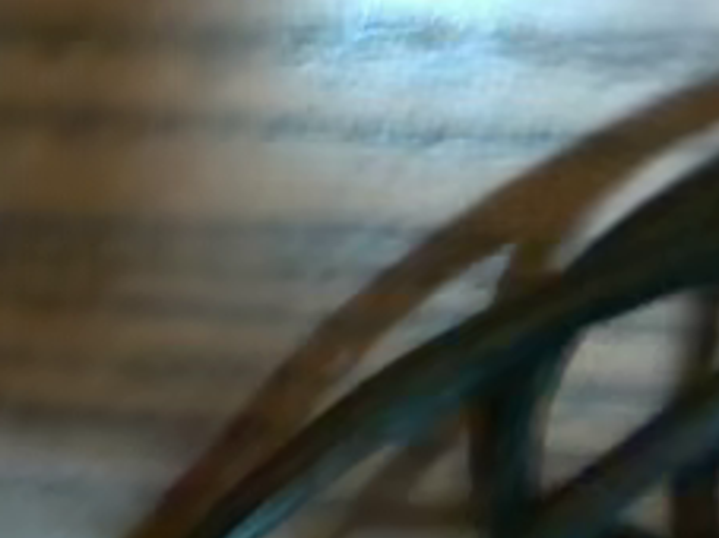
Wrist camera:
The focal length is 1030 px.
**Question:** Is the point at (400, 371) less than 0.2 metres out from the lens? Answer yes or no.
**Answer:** yes

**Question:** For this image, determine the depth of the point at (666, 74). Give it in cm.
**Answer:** approx. 9.6 centimetres

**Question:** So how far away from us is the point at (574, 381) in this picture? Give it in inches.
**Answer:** approx. 4.0 inches

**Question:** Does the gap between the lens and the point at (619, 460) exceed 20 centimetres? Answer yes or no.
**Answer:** no

